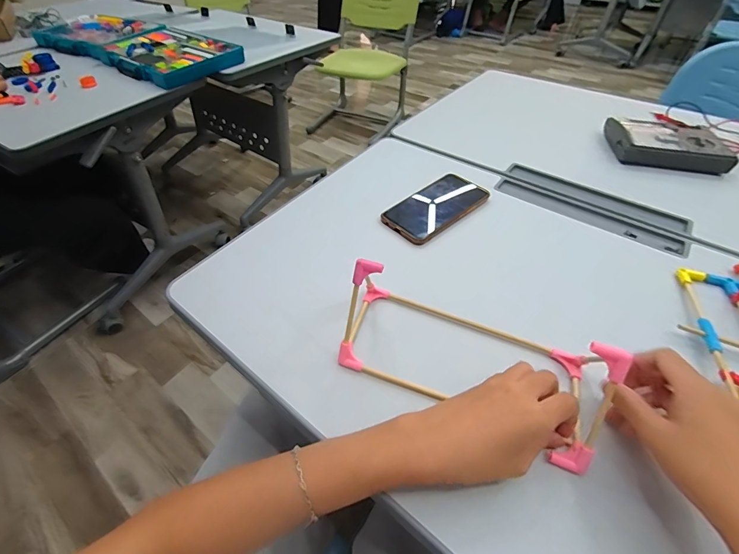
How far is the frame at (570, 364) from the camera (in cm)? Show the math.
Edges: (346, 320), (607, 411)
True size ~ 25.3 cm
Size in the image = sqrt((607 - 346)**2 + (411 - 320)**2) = 276 px
Focal length ~ 380 px
Distance = focal length * true size / size in the image = 380 * 25.3 / 276 = 34.8 cm
